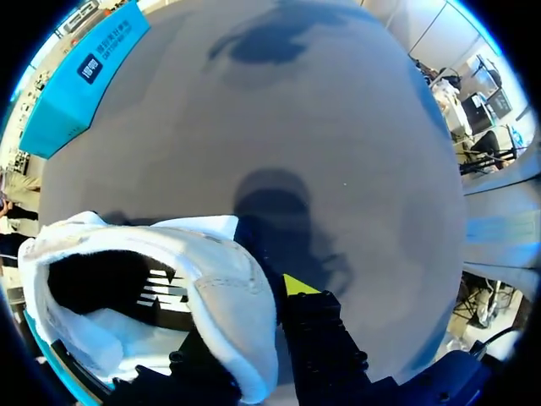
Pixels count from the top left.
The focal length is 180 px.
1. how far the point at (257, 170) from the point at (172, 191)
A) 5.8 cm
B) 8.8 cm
B)
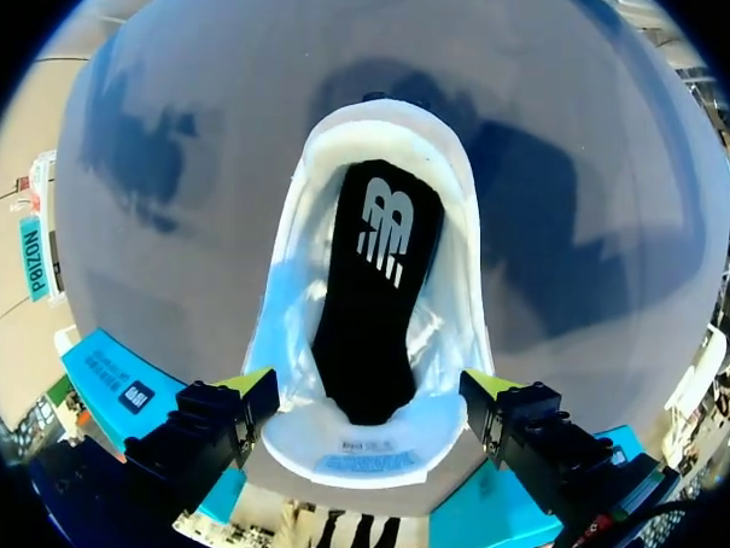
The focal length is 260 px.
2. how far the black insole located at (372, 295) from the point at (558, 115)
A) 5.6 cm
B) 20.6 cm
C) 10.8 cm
B)
